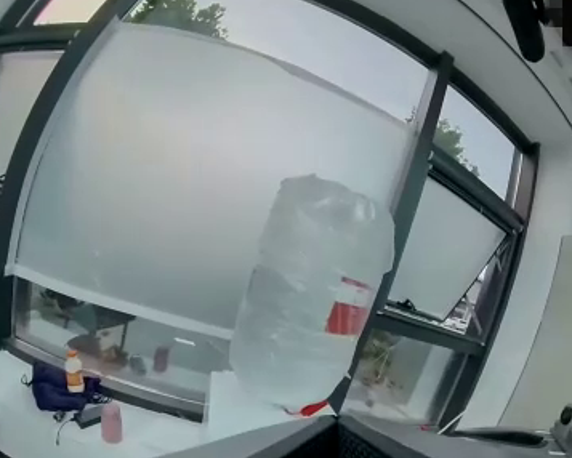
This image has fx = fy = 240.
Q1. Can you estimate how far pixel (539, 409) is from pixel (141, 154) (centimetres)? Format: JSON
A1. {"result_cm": 218.9}

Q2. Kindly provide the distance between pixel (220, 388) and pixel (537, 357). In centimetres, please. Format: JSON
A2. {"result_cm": 148.1}

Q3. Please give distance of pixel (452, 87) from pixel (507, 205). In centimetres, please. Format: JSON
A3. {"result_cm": 82.2}

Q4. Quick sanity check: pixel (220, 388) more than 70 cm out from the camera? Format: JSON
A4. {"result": false}

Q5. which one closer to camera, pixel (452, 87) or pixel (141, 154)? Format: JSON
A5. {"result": "pixel (141, 154)"}

